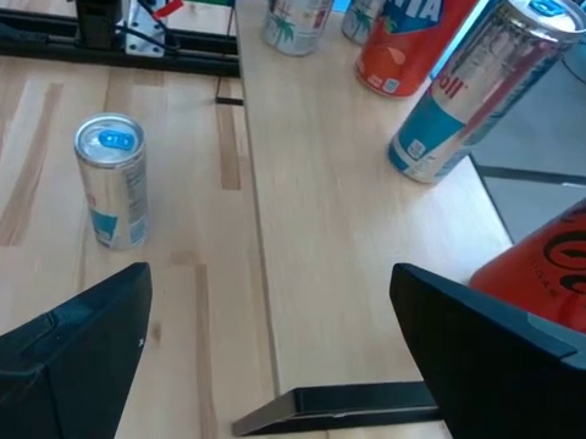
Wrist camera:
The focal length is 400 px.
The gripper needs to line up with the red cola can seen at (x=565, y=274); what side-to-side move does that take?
That's 5.8 inches right.

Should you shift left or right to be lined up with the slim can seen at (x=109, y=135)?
Should be left.

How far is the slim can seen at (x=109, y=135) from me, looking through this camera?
About 11.8 inches.

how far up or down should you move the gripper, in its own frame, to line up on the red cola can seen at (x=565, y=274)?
Shift 1.6 inches down.

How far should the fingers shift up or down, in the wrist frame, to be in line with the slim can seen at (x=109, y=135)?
0.3 inches up in the wrist view.

